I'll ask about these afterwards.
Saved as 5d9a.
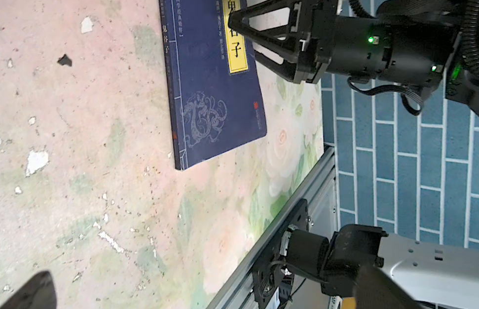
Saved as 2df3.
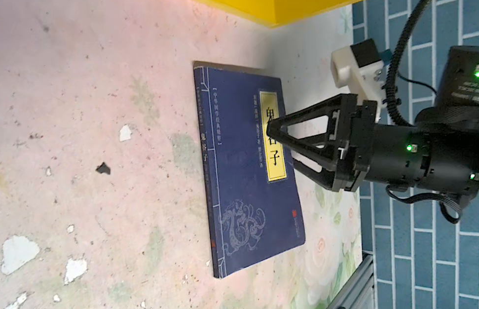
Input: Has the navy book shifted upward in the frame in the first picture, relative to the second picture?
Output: yes
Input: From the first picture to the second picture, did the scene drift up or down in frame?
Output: down
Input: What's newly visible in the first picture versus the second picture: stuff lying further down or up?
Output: down
